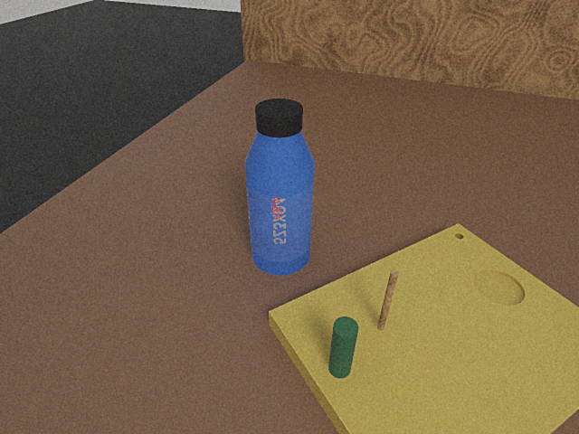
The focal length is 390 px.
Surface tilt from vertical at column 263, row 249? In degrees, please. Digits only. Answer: 0
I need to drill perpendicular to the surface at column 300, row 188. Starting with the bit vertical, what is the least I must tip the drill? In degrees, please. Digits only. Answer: 90
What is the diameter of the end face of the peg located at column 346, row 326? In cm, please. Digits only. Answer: 1.3
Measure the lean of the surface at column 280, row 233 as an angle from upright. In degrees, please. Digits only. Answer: 0
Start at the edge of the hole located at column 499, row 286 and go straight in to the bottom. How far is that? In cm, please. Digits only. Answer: 0.3
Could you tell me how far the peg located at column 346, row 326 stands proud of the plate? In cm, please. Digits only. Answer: 4.0
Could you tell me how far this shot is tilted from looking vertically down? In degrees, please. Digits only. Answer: 51
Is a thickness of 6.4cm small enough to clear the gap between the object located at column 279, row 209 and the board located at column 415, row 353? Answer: No.
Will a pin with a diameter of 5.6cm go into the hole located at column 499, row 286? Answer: No.
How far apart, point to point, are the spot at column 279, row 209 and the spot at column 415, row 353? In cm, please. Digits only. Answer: 12.4
